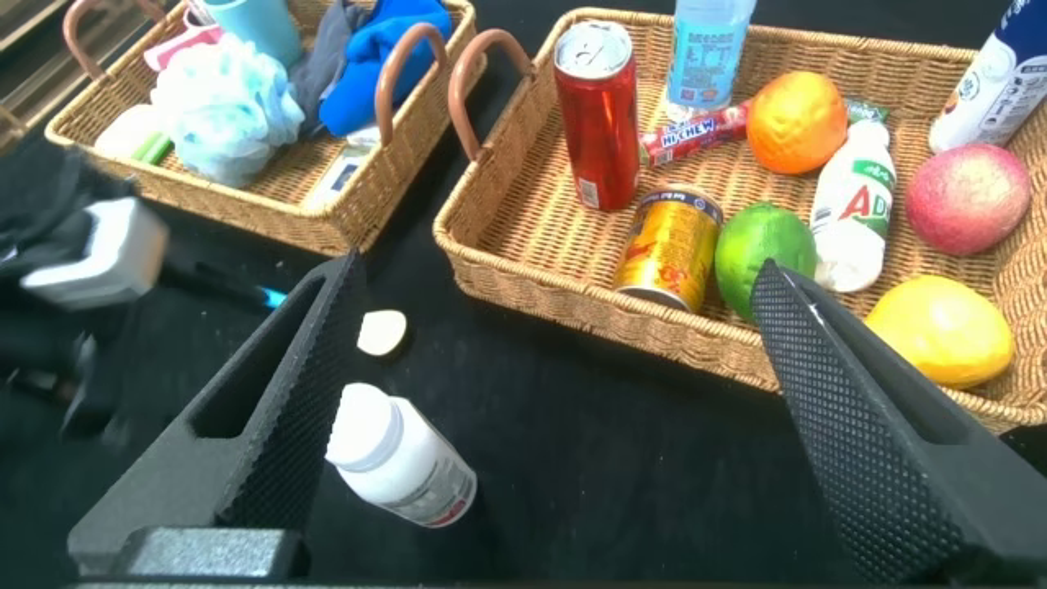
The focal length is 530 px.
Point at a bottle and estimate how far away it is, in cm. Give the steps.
Pixel: (399, 458)
Endpoints: (359, 496), (431, 424)
Size in the image = √((431 − 359)² + (496 − 424)²) = 102 px
Physical size ≈ 5.0 cm
Distance = focal length × physical size / size in the image = 530 × 5.0 / 102 = 26.0 cm
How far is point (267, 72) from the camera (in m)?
0.521
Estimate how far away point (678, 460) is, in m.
0.359
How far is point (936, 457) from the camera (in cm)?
7.6
